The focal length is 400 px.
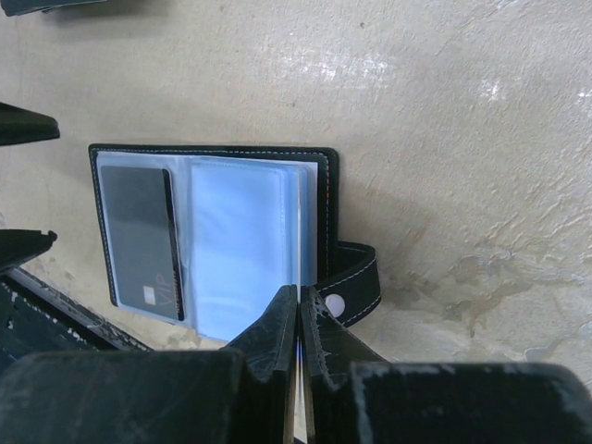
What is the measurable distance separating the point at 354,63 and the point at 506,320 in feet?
0.38

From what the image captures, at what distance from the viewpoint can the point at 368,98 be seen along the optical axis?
0.16 meters

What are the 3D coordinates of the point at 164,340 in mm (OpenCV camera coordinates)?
(-83, 75, 254)

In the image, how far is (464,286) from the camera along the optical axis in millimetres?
157

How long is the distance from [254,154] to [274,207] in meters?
0.03

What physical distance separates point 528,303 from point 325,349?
103 mm

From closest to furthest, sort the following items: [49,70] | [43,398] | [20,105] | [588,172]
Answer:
[43,398], [588,172], [49,70], [20,105]

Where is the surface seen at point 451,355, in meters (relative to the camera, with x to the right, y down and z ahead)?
(0.065, 0.056, 0.166)

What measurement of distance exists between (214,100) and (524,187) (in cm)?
14.1

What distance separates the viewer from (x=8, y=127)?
163 mm

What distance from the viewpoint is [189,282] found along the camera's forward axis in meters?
0.22

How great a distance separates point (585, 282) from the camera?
0.447ft

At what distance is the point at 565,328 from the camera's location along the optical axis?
0.467 ft

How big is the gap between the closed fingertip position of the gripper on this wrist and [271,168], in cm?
6.0

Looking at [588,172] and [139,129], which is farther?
[139,129]

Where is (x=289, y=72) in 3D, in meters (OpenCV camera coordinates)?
(-0.003, -0.064, 0.174)

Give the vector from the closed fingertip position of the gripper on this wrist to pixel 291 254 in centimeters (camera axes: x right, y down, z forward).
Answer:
(-0.3, -1.4, 3.1)

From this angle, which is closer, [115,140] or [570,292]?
[570,292]

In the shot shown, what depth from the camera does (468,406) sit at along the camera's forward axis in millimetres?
30

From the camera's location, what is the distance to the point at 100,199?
24.0 cm

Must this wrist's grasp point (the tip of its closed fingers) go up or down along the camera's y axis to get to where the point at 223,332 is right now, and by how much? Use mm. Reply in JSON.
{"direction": "down", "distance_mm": 30}

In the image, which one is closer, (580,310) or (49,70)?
(580,310)

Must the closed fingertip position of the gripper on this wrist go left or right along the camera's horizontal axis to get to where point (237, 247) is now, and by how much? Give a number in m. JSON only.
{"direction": "left", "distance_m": 0.030}

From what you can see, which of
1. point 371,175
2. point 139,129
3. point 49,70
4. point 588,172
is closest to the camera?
point 588,172

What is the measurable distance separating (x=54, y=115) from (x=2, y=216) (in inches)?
4.58

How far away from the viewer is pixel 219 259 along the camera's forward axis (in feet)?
0.66

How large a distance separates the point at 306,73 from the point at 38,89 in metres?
0.19
